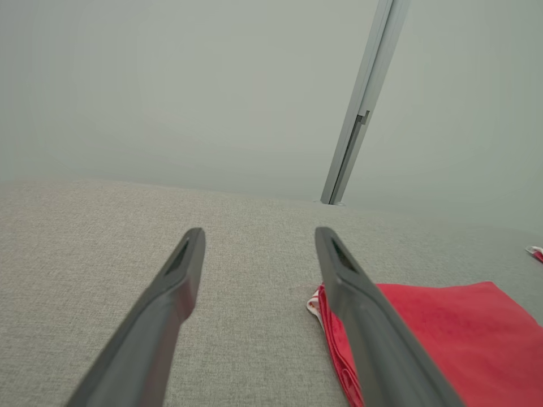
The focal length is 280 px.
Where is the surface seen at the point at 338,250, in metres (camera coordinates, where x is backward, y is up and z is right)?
(-0.092, -0.015, 0.022)

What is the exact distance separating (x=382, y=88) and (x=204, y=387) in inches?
26.86

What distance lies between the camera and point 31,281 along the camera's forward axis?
23.4 centimetres

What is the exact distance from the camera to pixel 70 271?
25.1 centimetres

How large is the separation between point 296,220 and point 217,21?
17.06 inches

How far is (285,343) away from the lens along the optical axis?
0.22 metres

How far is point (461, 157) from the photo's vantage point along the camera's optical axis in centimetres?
74.8

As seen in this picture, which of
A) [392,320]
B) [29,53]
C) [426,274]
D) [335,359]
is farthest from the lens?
[29,53]

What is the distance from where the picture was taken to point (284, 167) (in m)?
0.73

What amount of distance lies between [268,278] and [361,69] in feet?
1.79

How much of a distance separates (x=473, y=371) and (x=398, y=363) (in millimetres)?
205

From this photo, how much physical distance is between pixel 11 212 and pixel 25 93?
0.41m

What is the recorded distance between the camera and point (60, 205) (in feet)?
1.15

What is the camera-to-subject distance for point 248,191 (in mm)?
750

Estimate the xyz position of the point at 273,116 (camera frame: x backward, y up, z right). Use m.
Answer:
(-0.657, 0.204, 0.004)

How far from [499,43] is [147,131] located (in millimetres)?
828

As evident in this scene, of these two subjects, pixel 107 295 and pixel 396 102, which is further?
pixel 396 102

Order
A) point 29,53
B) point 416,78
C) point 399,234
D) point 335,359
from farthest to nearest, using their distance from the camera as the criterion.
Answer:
point 416,78 → point 29,53 → point 399,234 → point 335,359

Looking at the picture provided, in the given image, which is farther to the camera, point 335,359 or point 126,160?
point 126,160

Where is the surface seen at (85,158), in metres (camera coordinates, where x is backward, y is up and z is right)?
(-0.653, 0.107, -0.445)

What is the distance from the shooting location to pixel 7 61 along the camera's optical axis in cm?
52.5

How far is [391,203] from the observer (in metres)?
0.81
